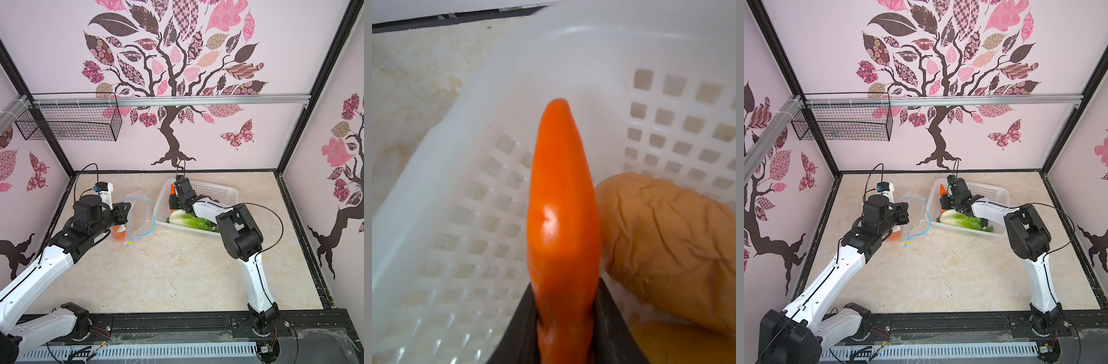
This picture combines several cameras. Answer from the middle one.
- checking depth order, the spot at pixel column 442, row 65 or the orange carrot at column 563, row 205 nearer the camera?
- the orange carrot at column 563, row 205
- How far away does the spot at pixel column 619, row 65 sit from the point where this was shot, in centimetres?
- around 6.7 centimetres
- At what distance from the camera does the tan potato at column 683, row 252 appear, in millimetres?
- around 75 millimetres
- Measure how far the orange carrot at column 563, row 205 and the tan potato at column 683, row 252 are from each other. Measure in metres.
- around 0.051 metres
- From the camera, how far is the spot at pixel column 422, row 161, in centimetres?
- around 7.3 centimetres
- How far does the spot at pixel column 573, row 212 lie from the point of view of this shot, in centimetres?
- around 6.4 centimetres
